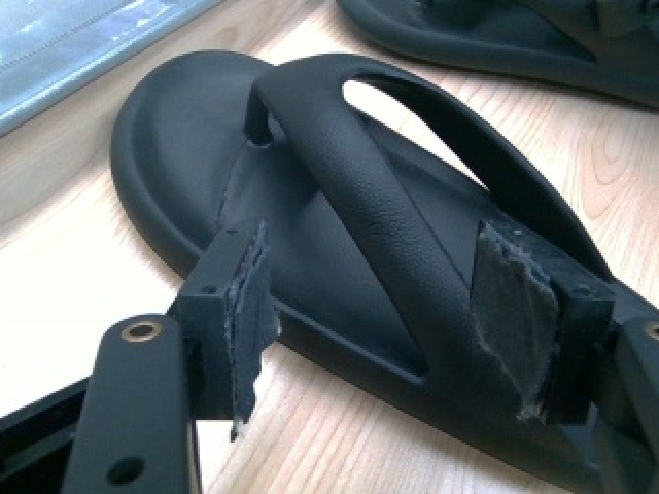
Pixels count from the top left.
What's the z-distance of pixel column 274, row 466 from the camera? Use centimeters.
15.6 centimeters
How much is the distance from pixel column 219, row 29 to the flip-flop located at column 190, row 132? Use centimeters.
9.0 centimeters
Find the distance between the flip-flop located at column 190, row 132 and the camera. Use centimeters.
19.4 centimeters
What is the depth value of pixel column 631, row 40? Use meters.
0.281 meters
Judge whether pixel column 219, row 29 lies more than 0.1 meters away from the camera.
yes
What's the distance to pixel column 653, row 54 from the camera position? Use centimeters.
28.7 centimeters
